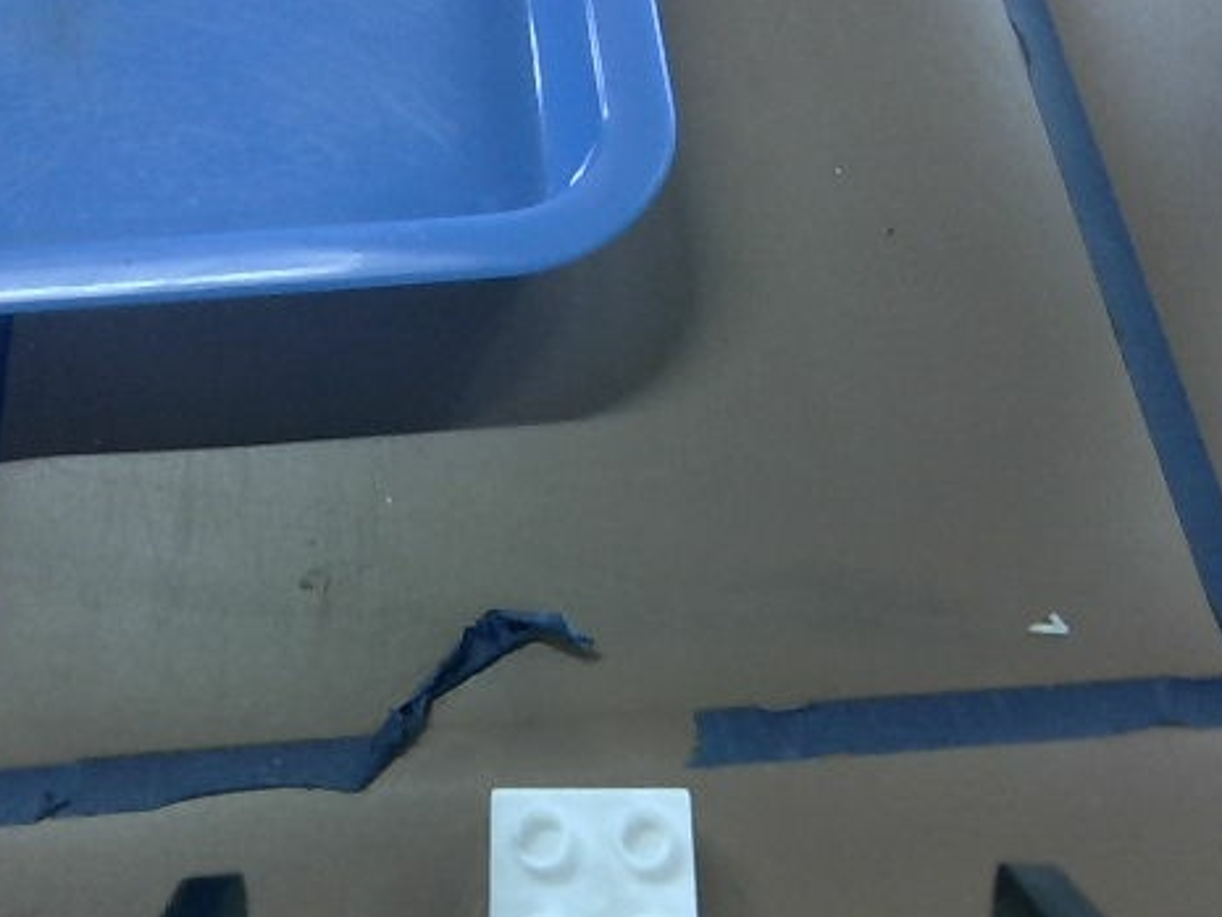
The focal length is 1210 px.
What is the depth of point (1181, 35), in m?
0.29
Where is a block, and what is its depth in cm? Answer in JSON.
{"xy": [589, 865], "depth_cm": 18.4}
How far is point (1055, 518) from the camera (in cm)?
23.2
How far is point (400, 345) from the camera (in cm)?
25.0
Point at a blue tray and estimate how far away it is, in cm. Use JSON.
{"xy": [1, 67], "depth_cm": 28.2}
